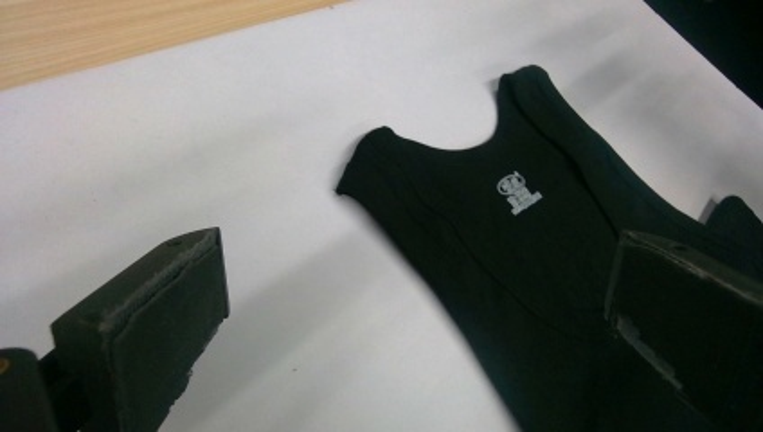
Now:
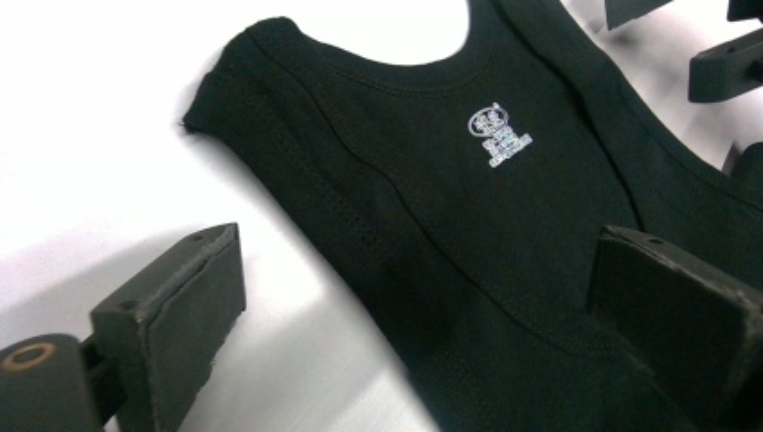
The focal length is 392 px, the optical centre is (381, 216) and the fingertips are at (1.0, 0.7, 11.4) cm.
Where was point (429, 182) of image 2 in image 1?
[473, 224]
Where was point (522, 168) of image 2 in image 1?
[535, 215]
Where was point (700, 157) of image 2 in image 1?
[676, 207]
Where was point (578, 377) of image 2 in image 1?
[573, 351]
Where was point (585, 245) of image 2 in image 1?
[580, 267]
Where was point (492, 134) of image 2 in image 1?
[513, 192]
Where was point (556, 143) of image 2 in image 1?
[560, 198]
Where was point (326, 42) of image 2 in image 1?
[411, 139]
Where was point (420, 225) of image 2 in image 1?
[469, 250]
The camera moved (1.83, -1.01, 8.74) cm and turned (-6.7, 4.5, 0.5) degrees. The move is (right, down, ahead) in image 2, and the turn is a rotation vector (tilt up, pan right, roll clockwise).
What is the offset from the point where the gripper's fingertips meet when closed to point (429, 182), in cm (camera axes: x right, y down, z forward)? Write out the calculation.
Same point in image 1: (473, 224)
Lens distortion: small, but the parallax is too slight for a reliable depth
Depth ≈ 14.1 cm
Right of the camera = (x - centre x) × depth / focal length = (429 - 381) × 14.1 / 392 = 1.7 cm
Down from the camera = (y - centre y) × depth / focal length = (182 - 216) × 14.1 / 392 = -1.2 cm
Offset = (right, down, depth) - fingertips = (1.7, -1.2, 14.1) - (1.0, 0.7, 11.4) = (0.7, -1.9, 2.7) cm
Between the fingers? no
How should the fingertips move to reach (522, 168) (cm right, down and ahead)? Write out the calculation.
Same point in image 1: (535, 215)
Lens distortion: small
Without the rotation = (535, 215) rotated by (6.7, -4.5, -0.5) degrees = (501, 168)
Shift in x = 501 - 522 = -21 px
Pixels from centre = 501 - 381 = 120 px
Depth = (focal length × move right - pixels from centre × move ahead) / shift = (392 × 1.83 - 120 × 8.74) / (-21) = (717.36 - 1048.8) / (-21) = -331.44 / (-21) = 15.8 cm
Right of the camera = (x - centre x) × depth / focal length = (522 - 381) × 15.8 / 392 = 5.7 cm
Down from the camera = (y - centre y) × depth / focal length = (168 - 216) × 15.8 / 392 = -1.9 cm
Offset = (right, down, depth) - fingertips = (5.7, -1.9, 15.8) - (1.0, 0.7, 11.4) = (4.7, -2.6, 4.4) cm
Between the fingers? no
